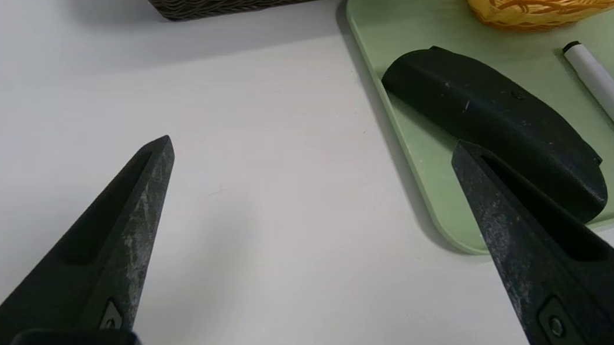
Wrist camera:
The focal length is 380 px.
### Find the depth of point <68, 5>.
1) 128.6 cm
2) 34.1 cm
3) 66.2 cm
2)

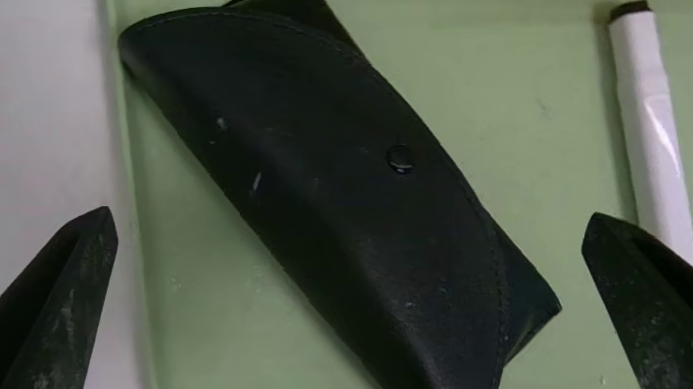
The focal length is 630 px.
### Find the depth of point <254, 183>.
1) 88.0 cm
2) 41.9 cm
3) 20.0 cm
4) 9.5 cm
3)

